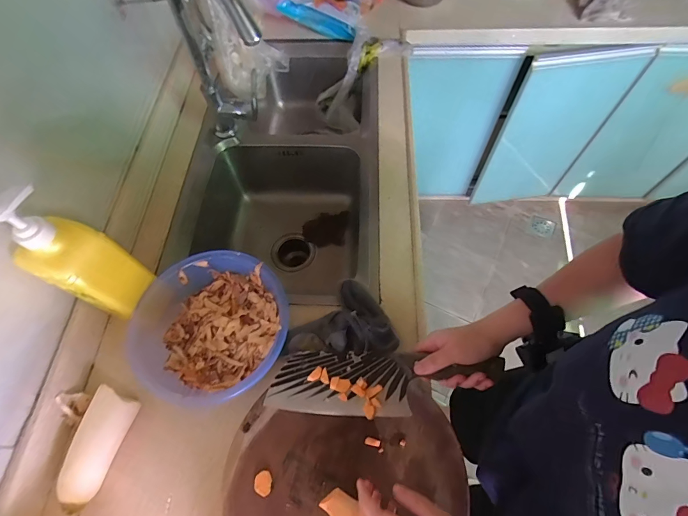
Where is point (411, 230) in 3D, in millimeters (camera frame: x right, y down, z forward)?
(128, -52, 680)

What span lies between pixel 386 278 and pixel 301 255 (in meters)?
0.381

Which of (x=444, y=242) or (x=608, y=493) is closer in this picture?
(x=608, y=493)

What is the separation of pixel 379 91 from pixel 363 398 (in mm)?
721

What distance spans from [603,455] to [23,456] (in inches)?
25.17

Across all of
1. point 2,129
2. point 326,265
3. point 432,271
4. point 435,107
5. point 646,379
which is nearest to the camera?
point 646,379

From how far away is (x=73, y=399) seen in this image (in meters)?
0.516

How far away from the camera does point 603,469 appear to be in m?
0.241

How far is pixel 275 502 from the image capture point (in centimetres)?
44.7

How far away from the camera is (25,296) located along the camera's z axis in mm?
491

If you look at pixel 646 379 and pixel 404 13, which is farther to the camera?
pixel 404 13

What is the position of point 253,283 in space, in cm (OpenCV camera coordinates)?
(-14.7, 4.1, 59.0)

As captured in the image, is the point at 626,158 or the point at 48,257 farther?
the point at 626,158

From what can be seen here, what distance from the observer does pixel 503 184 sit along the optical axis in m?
1.533

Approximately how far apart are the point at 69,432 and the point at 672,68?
5.433 feet

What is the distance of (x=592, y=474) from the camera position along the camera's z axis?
25.3cm

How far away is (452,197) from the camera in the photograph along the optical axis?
166.0 centimetres

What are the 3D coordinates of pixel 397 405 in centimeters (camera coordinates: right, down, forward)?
(6.6, 18.0, 44.0)

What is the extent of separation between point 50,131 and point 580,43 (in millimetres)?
1240

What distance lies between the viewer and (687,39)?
3.214 feet

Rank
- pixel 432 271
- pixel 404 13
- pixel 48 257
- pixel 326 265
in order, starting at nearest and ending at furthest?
1. pixel 48 257
2. pixel 326 265
3. pixel 404 13
4. pixel 432 271

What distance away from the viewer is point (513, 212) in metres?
1.643

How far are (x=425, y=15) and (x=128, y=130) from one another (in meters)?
0.900
